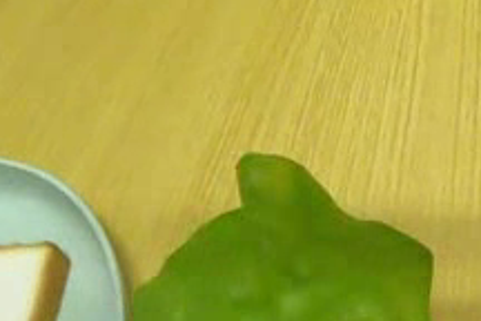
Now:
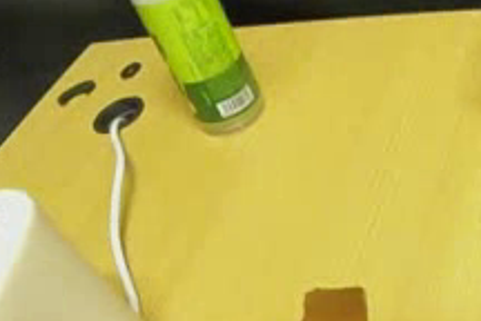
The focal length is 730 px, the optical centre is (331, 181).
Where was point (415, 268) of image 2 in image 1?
out of view
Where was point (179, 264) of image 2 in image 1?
out of view
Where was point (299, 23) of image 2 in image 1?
out of view
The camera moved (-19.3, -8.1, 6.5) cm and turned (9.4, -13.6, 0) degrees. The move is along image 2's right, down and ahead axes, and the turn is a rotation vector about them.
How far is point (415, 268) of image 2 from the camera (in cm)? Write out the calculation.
In image 1: out of view, so can't triangulate
Depth by eye ≈ 42.5 cm
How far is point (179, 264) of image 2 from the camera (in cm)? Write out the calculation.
In image 1: out of view, so can't triangulate
Depth by eye ≈ 48.6 cm
